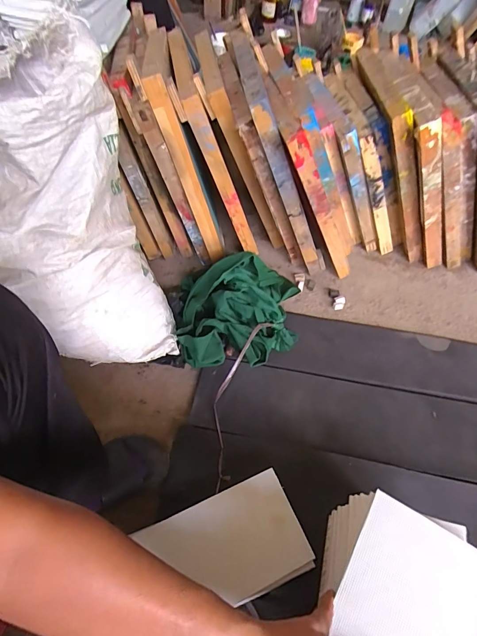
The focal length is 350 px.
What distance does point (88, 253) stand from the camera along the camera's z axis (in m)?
0.632

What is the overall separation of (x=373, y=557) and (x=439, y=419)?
393mm

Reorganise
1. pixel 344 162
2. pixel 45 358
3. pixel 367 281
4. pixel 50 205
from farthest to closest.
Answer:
pixel 367 281 → pixel 344 162 → pixel 50 205 → pixel 45 358

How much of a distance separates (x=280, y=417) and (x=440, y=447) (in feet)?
1.089

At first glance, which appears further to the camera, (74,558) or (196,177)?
(196,177)

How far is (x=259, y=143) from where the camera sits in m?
0.712

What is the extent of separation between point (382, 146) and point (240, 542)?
876 mm

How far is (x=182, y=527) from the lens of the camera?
1.964 ft

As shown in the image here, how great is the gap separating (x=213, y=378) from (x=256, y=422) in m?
0.138

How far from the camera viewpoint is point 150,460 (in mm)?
681

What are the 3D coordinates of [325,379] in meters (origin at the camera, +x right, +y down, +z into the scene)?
(0.201, 0.142, 0.815)

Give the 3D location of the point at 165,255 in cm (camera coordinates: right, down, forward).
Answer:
(-20.4, -17.6, 98.7)

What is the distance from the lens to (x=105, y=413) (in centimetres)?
74.0

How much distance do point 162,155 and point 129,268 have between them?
24.5 cm

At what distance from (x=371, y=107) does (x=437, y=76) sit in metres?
0.191

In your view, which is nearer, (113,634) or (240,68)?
(113,634)

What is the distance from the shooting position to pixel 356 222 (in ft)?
3.324

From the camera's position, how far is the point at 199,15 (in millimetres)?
2262

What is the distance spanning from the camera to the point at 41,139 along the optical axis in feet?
1.511

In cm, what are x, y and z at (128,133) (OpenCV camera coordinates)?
(-23.1, -38.8, 74.0)

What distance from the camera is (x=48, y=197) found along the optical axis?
1.845ft

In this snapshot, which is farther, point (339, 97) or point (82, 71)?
point (339, 97)

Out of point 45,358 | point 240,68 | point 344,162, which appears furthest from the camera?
point 344,162
